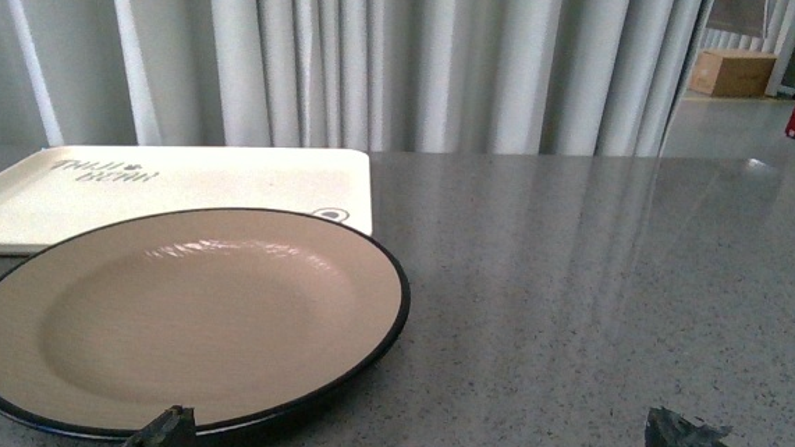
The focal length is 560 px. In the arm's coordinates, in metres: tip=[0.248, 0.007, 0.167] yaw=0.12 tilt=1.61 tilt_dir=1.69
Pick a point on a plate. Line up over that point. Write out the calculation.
Plate: at (181, 314)
Spot straight below the gripper: below the image
Gap right in the image ~ -0.120 m
Gap up in the image ~ 0.212 m
Image right, in the arm's axes = (cos(yaw), sin(yaw)) = (cos(0.12), sin(0.12)) = (0.993, 0.120)
Image up, in the arm's axes = (-sin(yaw), cos(yaw)) = (-0.120, 0.993)
Move = gap right * image right + gap up * image up = -0.120 * (0.993, 0.120) + 0.212 * (-0.120, 0.993) = (-0.145, 0.196) m
New position = tip + move = (0.248, 0.007) + (-0.145, 0.196) = (0.103, 0.203) m
Length of the move = sqrt((-0.145)**2 + 0.196**2) = 0.244 m
Already lined up (within 0.02 m)? 0.244 >= 0.02, so no
